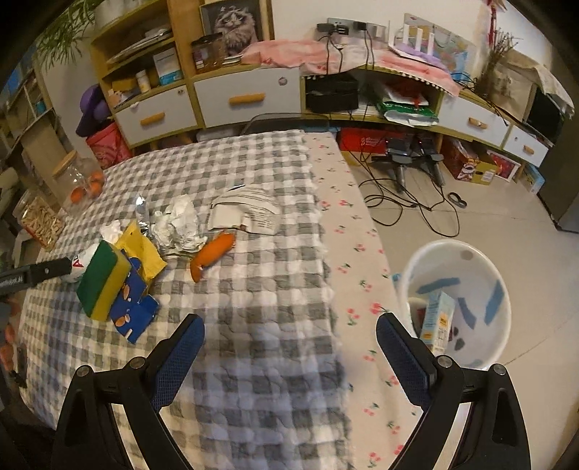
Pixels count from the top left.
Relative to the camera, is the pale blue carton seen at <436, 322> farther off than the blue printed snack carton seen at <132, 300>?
Yes.

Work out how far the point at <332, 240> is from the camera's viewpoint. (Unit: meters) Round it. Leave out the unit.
0.26

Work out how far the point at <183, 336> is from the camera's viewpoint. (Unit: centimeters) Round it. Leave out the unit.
9

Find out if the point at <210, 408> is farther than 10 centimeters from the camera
Yes.

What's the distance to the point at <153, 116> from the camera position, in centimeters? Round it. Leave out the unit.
62

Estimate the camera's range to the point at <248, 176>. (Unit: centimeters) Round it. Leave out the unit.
33

